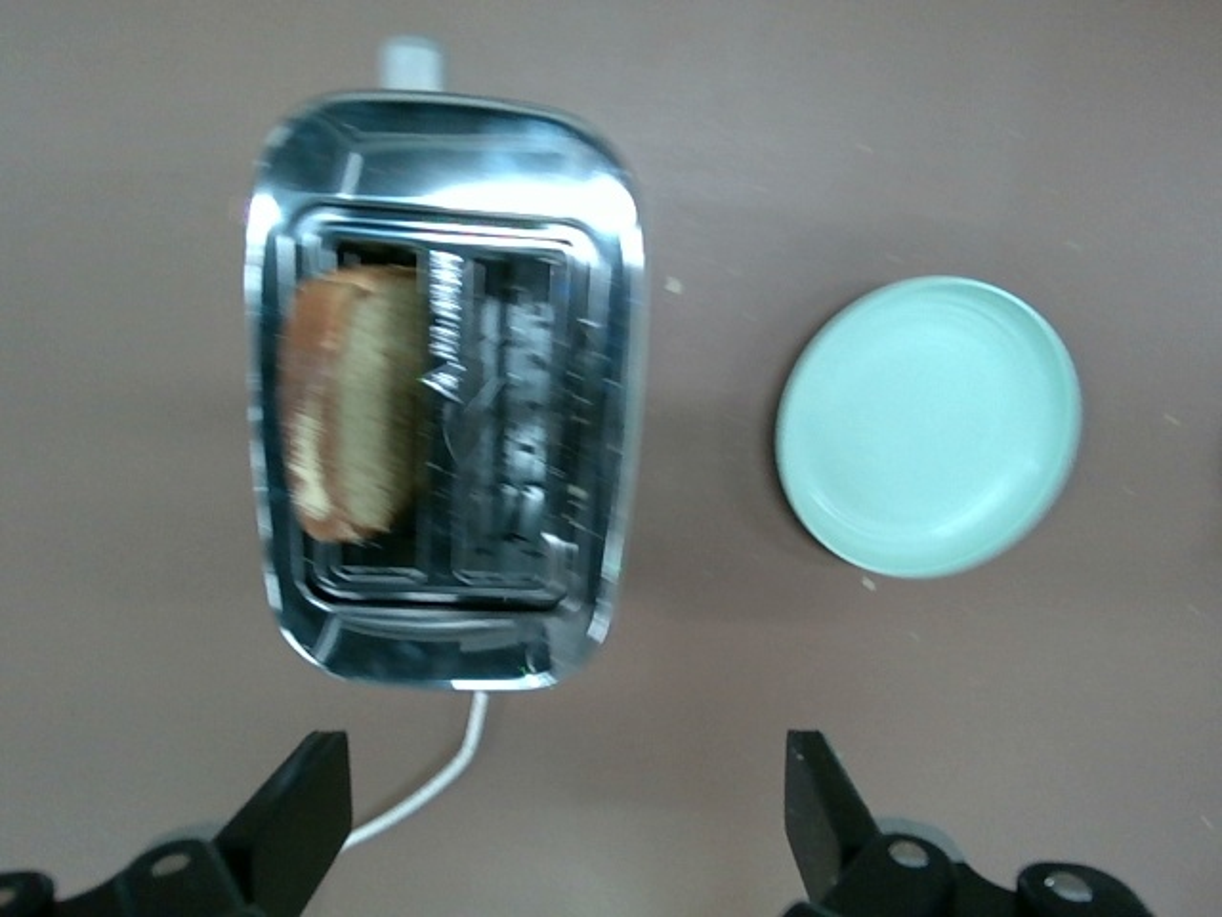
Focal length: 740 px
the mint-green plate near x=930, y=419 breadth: 20.1 cm
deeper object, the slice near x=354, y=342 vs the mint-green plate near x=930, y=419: the mint-green plate
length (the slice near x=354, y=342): 10.3 cm
